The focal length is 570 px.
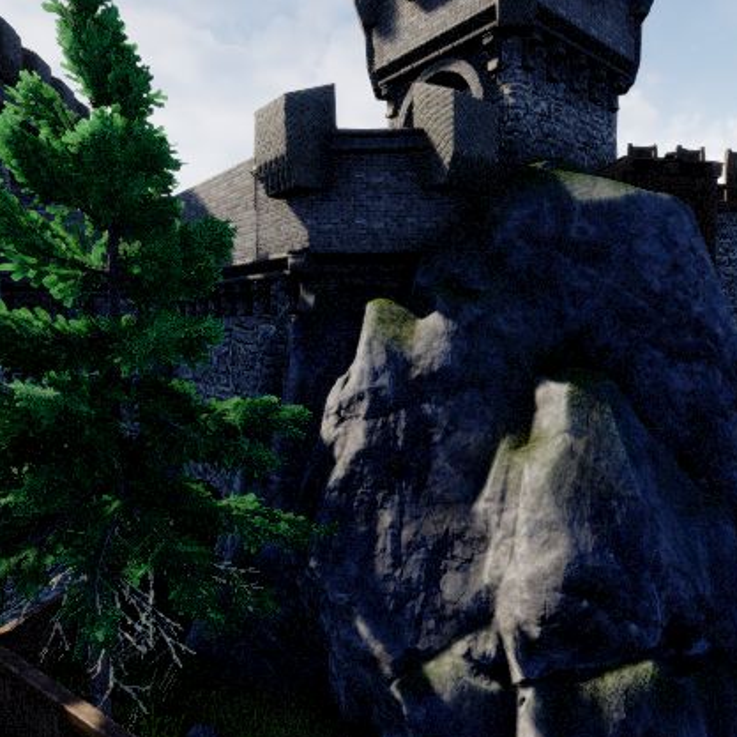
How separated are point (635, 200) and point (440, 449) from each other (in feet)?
22.9

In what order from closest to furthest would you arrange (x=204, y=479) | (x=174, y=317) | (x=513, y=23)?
(x=174, y=317) → (x=513, y=23) → (x=204, y=479)

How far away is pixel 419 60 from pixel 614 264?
8.34 metres

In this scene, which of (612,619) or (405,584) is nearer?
(612,619)

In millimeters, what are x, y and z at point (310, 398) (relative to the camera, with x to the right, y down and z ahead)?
(-1193, 648, 12266)

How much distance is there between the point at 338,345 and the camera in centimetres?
1254

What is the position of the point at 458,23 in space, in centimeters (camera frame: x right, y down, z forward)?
(229, -858, 1390)

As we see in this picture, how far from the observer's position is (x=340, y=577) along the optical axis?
30.6 ft

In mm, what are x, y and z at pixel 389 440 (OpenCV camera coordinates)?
(406, 1266, 9857)

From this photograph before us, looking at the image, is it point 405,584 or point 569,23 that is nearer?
point 405,584

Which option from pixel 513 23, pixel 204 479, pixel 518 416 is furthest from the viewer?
pixel 204 479

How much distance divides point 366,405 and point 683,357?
6.17 meters

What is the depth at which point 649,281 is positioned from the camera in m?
10.9

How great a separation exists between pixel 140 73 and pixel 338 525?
736 cm

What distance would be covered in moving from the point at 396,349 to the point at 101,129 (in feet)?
18.4

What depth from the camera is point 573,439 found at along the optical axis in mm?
8617

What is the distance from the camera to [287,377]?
12.8 metres

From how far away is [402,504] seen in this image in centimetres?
940

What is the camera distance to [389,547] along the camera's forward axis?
30.2ft

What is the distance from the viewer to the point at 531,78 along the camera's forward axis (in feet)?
44.8

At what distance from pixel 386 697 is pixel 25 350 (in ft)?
22.4

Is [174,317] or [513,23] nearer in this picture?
[174,317]

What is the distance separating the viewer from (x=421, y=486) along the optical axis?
9.39m
